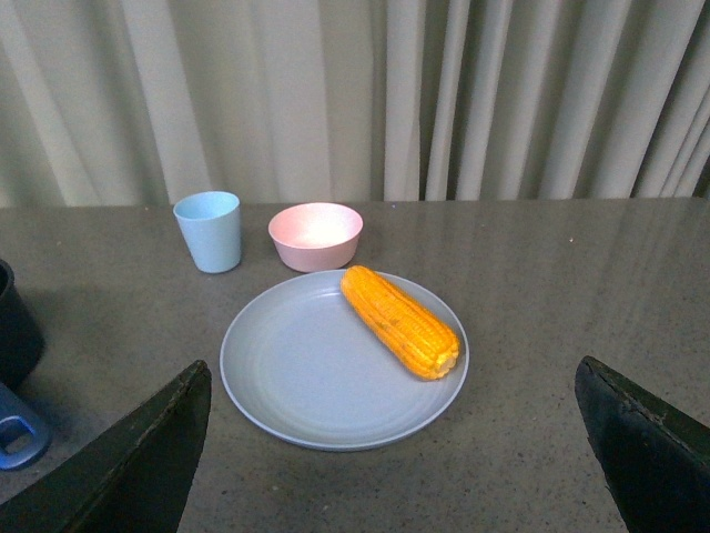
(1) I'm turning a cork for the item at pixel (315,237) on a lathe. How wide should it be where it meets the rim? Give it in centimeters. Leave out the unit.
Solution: 11.2
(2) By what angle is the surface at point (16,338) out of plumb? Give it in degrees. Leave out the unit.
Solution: 7
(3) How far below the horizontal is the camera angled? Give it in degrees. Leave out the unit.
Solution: 33
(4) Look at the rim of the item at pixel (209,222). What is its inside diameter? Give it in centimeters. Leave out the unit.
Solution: 7.2
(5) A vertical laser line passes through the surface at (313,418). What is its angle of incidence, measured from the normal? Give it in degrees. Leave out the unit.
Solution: 1
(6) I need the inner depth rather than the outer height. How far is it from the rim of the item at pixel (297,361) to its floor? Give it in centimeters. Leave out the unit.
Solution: 2.3
